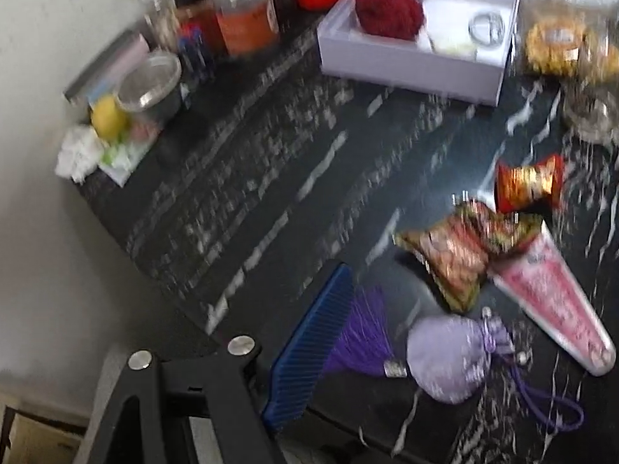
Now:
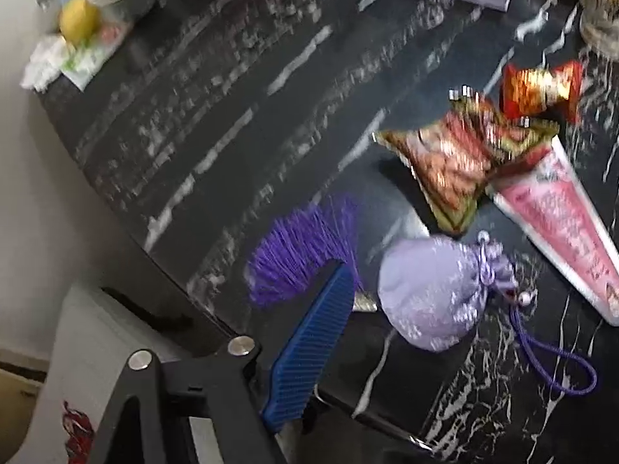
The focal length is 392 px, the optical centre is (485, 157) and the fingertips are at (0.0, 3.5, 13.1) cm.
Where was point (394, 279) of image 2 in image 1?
[418, 350]
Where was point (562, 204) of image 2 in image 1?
[549, 281]
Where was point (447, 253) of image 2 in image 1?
[457, 328]
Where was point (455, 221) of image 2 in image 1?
[463, 302]
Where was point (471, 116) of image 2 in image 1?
[470, 218]
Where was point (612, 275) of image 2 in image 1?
[593, 334]
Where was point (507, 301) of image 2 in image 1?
[507, 362]
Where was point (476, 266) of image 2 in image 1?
[481, 337]
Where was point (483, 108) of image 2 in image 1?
[480, 211]
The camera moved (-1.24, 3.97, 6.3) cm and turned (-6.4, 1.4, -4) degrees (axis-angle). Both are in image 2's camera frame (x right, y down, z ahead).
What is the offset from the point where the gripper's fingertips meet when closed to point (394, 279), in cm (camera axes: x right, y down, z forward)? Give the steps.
Match in image 1: (418, 350)
Lens distortion: too large to triangulate
Estimated depth ≈ 20.3 cm
Right of the camera ≈ -5.0 cm
Down from the camera ≈ 6.7 cm
From the fingertips = (right, down, depth) − fingertips = (-5.0, 6.7, 20.3) − (0.0, 3.5, 13.1) = (-5.0, 3.2, 7.2) cm
If I closed now, would that point be between the fingertips? no
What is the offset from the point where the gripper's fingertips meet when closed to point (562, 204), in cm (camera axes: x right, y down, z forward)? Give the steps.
Match in image 1: (549, 281)
Lens distortion: too large to triangulate
Estimated depth ≈ 26.5 cm
Right of the camera = (x − centre x) × depth / focal length = (562 − 485) × 26.5 / 392 = 5.2 cm
Down from the camera = (y − centre y) × depth / focal length = (204 − 157) × 26.5 / 392 = 3.2 cm
From the fingertips = (right, down, depth) − fingertips = (5.2, 3.2, 26.5) − (0.0, 3.5, 13.1) = (5.2, -0.3, 13.4) cm
If I closed now, would that point be between the fingertips? no
